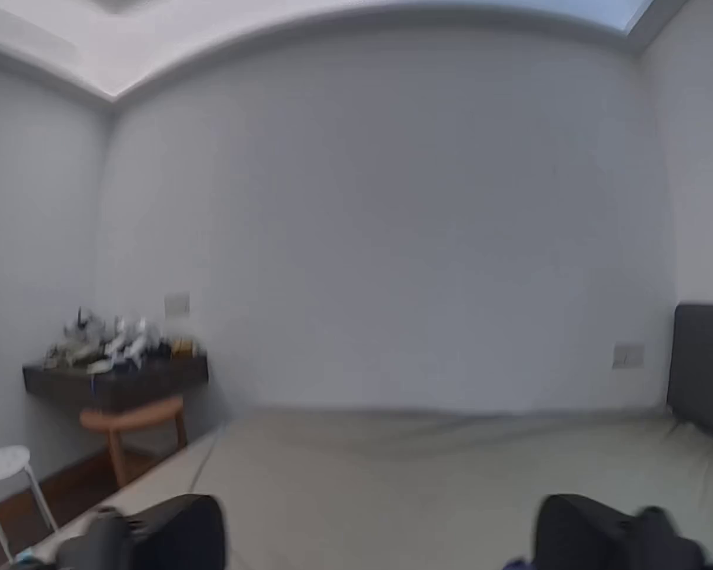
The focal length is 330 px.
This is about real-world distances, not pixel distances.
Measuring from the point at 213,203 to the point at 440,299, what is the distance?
119.1 centimetres

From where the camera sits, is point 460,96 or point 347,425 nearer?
point 347,425

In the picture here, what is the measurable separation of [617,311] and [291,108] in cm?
177.9

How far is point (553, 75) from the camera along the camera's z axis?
125.8cm

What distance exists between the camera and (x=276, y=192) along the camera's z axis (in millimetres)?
1509

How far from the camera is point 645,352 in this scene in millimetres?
1118

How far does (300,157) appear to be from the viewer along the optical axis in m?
1.492

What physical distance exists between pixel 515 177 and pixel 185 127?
1735 millimetres

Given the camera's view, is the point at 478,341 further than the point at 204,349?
No

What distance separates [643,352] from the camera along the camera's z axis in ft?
3.677

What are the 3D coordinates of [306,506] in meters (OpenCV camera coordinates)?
(-0.133, 0.532, 0.684)

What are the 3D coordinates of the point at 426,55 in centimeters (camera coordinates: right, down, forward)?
(31.1, -114.4, 138.9)

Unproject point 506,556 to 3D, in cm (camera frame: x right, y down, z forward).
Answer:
(29.0, 51.7, 45.2)

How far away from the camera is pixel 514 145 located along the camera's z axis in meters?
1.295

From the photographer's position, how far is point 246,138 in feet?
5.120

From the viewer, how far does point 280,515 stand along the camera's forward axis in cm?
64.2

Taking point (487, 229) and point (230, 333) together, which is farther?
point (230, 333)

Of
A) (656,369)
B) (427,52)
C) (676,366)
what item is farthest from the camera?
(427,52)

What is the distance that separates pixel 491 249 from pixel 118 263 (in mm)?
2033

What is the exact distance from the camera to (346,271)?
1.424m

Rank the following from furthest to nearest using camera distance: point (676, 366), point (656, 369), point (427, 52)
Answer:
point (427, 52)
point (656, 369)
point (676, 366)

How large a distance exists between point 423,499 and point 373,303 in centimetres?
83.6

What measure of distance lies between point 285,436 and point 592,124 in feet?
6.282
